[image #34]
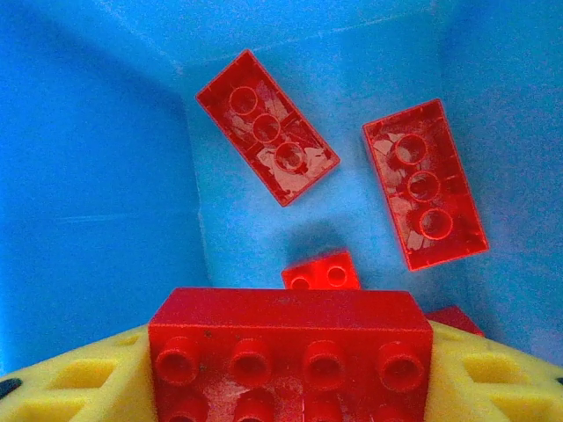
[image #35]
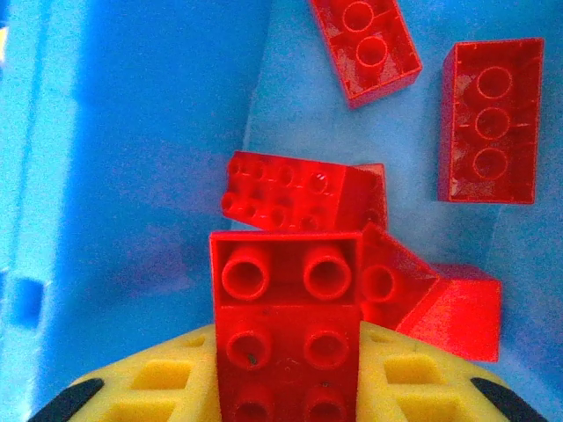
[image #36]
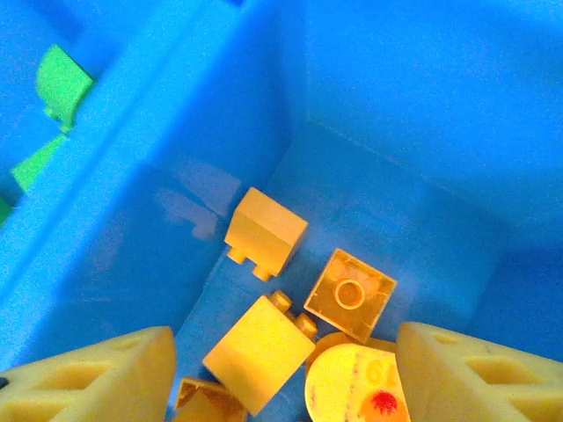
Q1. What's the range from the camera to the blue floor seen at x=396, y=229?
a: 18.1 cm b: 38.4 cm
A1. a: 18.1 cm

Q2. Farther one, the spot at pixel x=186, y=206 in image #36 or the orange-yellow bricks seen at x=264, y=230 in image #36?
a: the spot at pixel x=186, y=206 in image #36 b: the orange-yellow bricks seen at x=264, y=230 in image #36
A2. b: the orange-yellow bricks seen at x=264, y=230 in image #36

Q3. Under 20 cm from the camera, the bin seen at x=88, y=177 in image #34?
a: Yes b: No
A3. a: Yes

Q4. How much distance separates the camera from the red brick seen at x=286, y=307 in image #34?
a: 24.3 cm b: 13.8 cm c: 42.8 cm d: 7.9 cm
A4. d: 7.9 cm

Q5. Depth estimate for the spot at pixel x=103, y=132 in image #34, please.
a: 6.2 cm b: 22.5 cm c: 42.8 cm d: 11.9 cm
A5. d: 11.9 cm

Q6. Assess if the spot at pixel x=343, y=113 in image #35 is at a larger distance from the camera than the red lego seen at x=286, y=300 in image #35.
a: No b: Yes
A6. b: Yes

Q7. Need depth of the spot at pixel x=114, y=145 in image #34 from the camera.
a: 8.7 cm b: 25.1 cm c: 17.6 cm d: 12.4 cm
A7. d: 12.4 cm

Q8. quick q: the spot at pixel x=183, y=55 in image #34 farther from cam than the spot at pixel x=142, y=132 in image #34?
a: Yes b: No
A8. a: Yes

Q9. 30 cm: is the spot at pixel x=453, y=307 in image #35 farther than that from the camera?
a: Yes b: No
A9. b: No

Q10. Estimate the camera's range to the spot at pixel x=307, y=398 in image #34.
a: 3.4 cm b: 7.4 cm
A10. b: 7.4 cm

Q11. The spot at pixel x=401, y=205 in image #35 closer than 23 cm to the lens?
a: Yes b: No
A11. a: Yes

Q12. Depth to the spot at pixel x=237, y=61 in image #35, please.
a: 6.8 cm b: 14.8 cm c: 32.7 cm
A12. b: 14.8 cm

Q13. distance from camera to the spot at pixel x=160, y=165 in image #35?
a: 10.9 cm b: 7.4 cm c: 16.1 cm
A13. a: 10.9 cm

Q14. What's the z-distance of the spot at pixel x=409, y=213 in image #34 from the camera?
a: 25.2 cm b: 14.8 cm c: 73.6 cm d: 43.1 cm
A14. b: 14.8 cm

